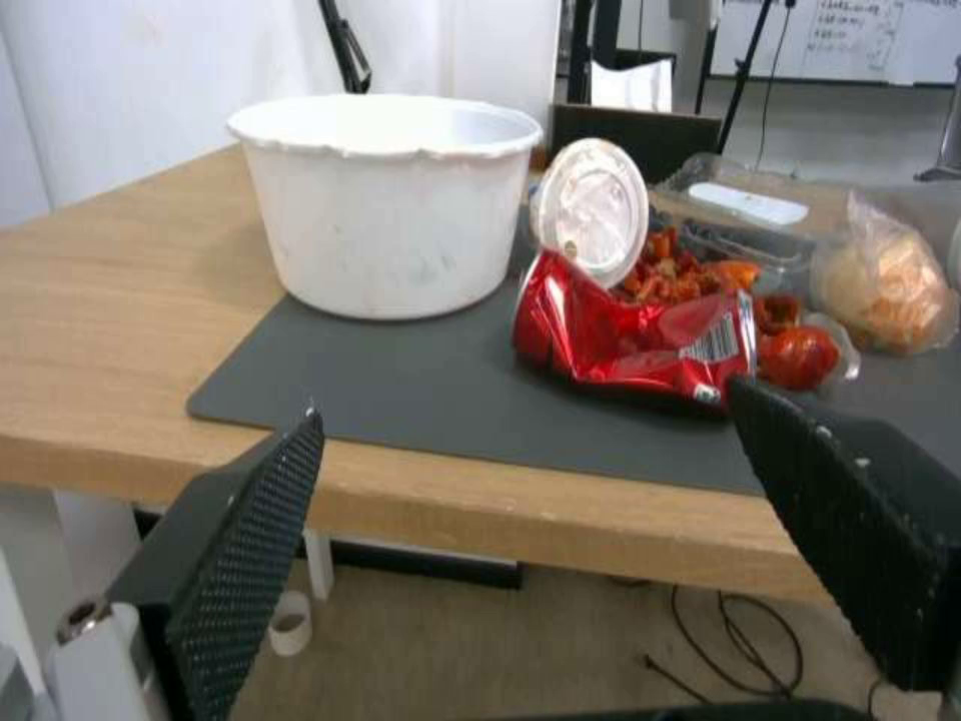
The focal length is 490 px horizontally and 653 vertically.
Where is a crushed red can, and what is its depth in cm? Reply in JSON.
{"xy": [599, 338], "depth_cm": 30.1}
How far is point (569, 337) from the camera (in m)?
0.291
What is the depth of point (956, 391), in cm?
32.2
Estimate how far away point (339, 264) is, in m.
0.330
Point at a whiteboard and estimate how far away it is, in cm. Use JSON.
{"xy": [856, 41], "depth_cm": 228.1}
